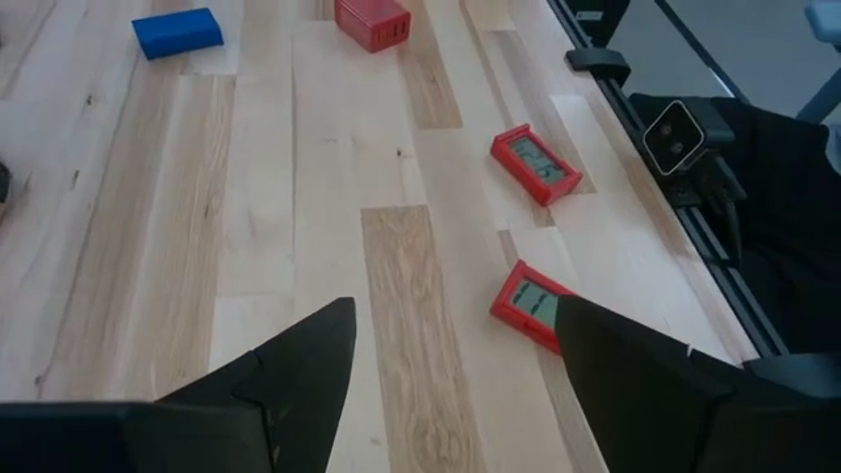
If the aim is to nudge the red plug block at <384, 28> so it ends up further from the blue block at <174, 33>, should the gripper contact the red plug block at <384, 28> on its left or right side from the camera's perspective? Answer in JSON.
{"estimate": "left"}

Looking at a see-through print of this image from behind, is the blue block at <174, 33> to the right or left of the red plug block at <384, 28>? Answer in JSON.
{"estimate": "right"}

